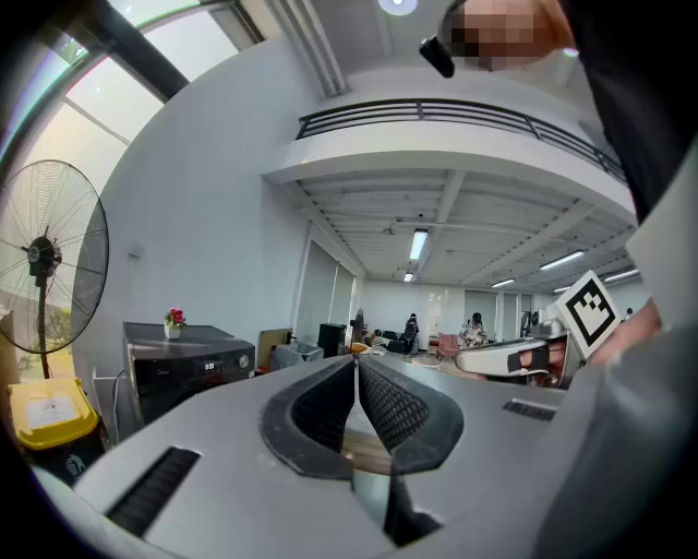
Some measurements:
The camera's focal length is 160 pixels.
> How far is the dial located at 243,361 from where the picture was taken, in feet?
2.2 feet
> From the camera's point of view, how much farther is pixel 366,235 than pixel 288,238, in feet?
4.0 feet
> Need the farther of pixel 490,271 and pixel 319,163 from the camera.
pixel 490,271
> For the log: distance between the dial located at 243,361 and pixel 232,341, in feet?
0.5 feet
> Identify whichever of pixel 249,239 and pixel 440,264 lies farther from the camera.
pixel 440,264
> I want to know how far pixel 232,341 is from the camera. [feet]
2.5 feet
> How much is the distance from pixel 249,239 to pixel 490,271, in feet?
18.3 feet
